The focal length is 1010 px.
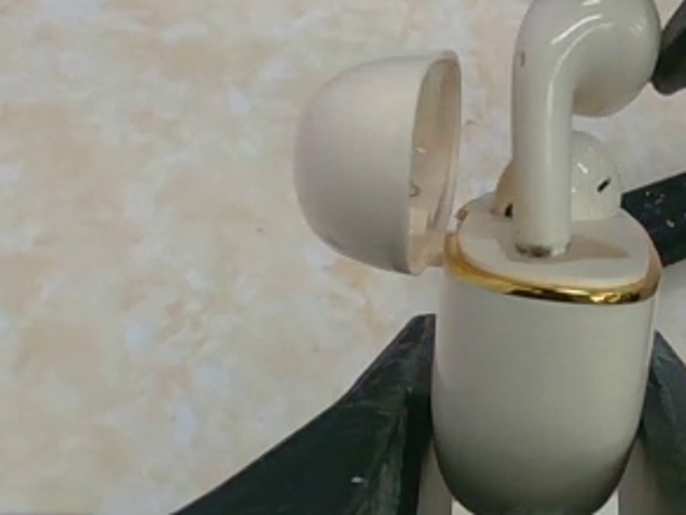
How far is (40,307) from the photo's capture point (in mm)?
451

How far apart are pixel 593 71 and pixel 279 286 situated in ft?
1.20

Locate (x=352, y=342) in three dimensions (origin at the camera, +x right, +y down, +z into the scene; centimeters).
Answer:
(0.6, 3.6, 44.0)

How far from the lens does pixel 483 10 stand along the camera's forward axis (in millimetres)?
588

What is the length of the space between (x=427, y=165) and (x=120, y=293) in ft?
1.20

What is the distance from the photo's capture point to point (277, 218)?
48.4 cm

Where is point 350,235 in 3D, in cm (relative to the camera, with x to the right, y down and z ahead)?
(0.1, -0.2, 9.8)

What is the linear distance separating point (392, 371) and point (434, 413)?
1.4cm

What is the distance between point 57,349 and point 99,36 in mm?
199

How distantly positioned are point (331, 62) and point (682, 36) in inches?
18.29

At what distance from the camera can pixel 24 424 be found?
41.7 cm

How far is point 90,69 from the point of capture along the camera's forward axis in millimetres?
546

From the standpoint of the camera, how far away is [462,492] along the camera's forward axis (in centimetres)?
10.3

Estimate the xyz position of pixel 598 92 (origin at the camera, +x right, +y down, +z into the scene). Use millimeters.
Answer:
(26, -17, 101)

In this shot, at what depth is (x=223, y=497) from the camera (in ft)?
0.29

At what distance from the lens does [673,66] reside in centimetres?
10.2

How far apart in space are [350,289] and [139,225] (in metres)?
0.10

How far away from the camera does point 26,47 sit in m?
0.56
